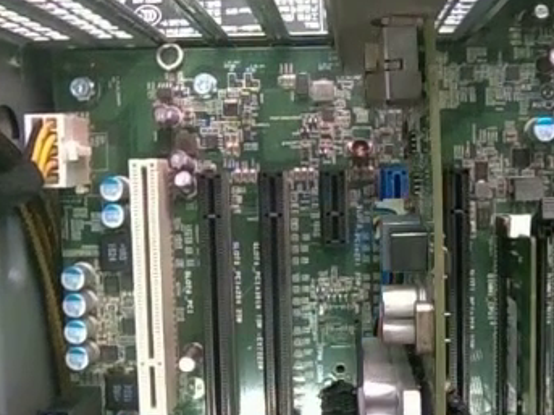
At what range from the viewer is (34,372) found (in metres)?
0.222

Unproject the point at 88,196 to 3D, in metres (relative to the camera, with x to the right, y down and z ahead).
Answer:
(-0.064, -0.004, 0.227)

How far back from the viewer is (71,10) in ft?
0.580

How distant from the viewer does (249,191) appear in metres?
0.221

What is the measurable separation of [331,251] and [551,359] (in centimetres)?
8.5

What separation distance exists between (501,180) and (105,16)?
0.134 meters

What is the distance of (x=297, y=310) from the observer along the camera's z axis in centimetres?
22.0

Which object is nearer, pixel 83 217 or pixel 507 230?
pixel 507 230

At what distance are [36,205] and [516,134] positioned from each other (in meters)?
0.161

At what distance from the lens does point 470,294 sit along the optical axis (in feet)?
0.697

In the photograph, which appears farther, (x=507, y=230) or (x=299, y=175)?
(x=299, y=175)

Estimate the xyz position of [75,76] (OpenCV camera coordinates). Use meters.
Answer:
(-0.068, -0.044, 0.226)

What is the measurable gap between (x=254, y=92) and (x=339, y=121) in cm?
3.1

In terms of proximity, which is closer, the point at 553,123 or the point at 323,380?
the point at 553,123

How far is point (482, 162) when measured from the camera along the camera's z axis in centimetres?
21.1

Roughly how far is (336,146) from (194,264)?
0.063 m

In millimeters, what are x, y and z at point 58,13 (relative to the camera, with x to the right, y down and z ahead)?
(-58, -52, 178)

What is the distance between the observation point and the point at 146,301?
0.700 feet

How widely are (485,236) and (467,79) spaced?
0.177ft

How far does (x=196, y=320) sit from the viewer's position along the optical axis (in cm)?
22.4

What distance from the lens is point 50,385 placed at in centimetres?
23.1
